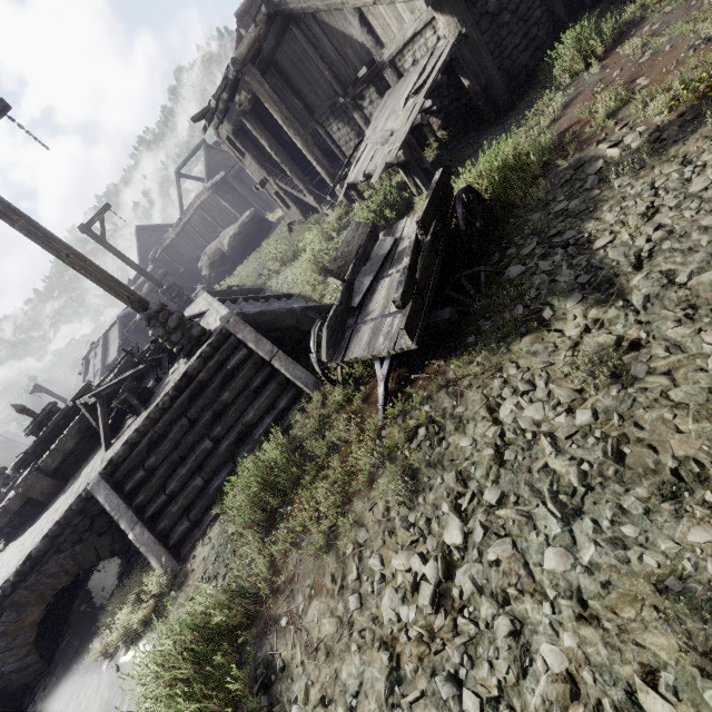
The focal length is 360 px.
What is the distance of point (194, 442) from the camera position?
6.34m

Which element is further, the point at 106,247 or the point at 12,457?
the point at 12,457

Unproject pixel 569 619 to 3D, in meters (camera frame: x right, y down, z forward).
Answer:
(1.30, 1.60, 2.17)

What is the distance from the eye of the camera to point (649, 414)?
2543mm

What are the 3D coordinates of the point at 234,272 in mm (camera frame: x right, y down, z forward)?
(-8229, -5674, 24047)

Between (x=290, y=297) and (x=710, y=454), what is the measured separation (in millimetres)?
9956

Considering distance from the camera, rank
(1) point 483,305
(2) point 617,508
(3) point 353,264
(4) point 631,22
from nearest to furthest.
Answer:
(2) point 617,508 < (1) point 483,305 < (3) point 353,264 < (4) point 631,22

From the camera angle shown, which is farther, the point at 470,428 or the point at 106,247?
the point at 106,247

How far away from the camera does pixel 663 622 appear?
1.91 meters

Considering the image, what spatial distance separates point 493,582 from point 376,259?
179 inches

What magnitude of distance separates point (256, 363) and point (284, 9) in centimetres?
1064

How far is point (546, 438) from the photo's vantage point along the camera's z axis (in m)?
2.94

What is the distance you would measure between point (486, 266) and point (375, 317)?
163 cm

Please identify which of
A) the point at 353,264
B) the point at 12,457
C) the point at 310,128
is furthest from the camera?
the point at 12,457

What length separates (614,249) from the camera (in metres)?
3.61

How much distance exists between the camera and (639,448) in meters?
2.46

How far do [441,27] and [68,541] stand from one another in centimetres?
1262

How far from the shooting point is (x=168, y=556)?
5.71m

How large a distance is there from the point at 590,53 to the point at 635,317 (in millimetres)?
6653

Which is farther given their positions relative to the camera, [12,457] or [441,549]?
[12,457]

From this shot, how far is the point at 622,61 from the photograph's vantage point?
5.92 meters

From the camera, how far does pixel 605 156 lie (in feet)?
15.4

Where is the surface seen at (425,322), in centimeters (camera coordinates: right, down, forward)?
(83, -41, 425)
